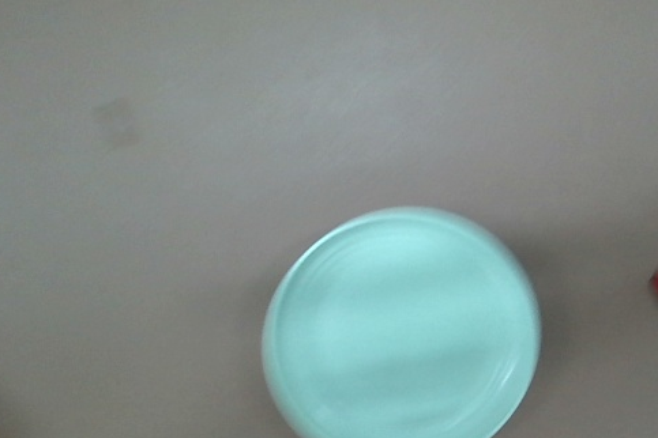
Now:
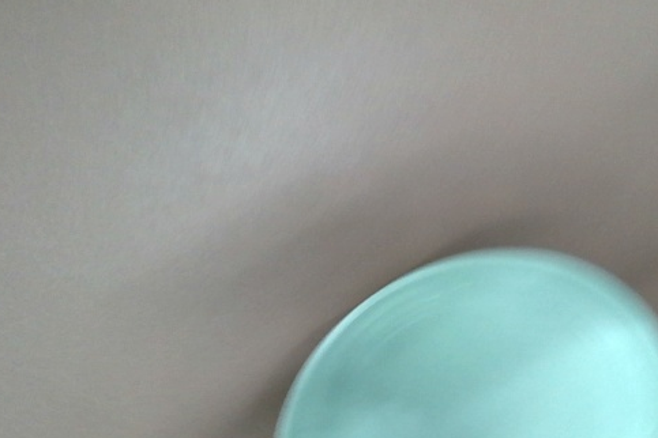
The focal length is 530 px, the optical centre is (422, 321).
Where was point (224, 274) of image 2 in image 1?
[294, 171]
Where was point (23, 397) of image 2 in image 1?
[151, 194]
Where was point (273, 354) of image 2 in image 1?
[302, 230]
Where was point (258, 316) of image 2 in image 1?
[303, 204]
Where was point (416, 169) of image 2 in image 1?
[428, 157]
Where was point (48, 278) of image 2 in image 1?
[197, 132]
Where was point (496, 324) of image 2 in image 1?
[440, 269]
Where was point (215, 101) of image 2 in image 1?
[331, 73]
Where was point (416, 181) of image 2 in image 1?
[426, 164]
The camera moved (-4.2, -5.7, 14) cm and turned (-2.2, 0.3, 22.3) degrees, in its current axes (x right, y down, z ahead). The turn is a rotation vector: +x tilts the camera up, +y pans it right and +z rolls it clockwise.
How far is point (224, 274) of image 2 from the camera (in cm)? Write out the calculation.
In image 1: (294, 171)
Lens distortion: small
With the camera's turn undone = (294, 171) rotated by (2.2, -0.3, -22.3) degrees = (238, 210)
Parallax in y = 210 - 274 = -64 px
Pixels from centre = 210 - 321 = -111 px
Depth = (focal length * move down - pixels from centre * move ahead) / parallax = (530 * (-5.7) - (-111) * 14) / (-64) = (-3021 - (-1554)) / (-64) = -1467 / (-64) = 22.9 cm
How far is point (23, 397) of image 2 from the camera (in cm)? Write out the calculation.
In image 1: (151, 194)
Lens distortion: small
With the camera's turn undone = (151, 194) rotated by (2.2, -0.3, -22.3) degrees = (114, 287)
Parallax in y = 287 - 397 = -110 px
Pixels from centre = 287 - 321 = -34 px
Depth = (focal length * move down - pixels from centre * move ahead) / parallax = (530 * (-5.7) - (-34) * 14) / (-110) = (-3021 - (-476)) / (-110) = -2545 / (-110) = 23.1 cm
